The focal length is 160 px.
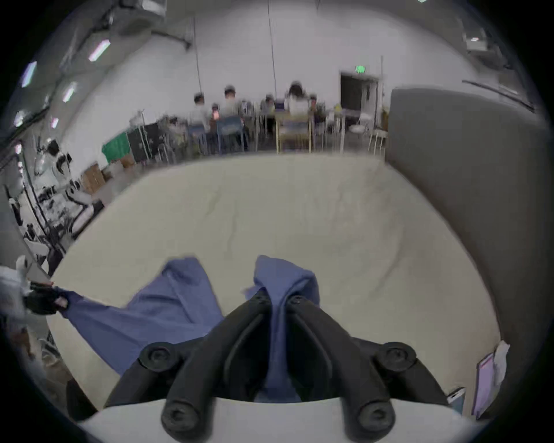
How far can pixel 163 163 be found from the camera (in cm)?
370.6

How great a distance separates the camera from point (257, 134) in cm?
304.0

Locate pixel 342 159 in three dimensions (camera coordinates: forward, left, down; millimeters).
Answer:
(920, -405, -384)

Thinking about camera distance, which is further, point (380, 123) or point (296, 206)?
point (380, 123)

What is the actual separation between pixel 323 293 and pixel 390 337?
0.169m

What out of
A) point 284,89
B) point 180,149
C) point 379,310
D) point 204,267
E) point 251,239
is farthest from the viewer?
point 284,89

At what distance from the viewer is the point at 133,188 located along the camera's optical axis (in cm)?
96.4

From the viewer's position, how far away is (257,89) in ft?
13.706

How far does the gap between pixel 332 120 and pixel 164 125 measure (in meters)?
3.990

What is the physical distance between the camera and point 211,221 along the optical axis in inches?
20.63

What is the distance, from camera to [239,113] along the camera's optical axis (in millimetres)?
2397

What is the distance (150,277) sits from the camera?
1.143 feet

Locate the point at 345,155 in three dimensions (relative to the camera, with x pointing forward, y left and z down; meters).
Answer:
(0.984, -0.461, -0.441)

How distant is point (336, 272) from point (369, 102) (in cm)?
688.1

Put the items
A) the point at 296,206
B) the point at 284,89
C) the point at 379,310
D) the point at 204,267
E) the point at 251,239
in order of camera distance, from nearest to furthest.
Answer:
the point at 379,310 → the point at 204,267 → the point at 251,239 → the point at 296,206 → the point at 284,89

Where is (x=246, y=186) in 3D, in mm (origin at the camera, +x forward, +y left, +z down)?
(699, 133, -155)

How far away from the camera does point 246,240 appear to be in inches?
17.40

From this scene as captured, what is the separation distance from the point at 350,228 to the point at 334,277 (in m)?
0.177

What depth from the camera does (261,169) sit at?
2.773ft

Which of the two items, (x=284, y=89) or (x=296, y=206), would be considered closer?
(x=296, y=206)

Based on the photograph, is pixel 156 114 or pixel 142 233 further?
pixel 156 114

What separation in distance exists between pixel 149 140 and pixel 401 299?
590.8cm

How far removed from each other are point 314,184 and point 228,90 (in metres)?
2.853
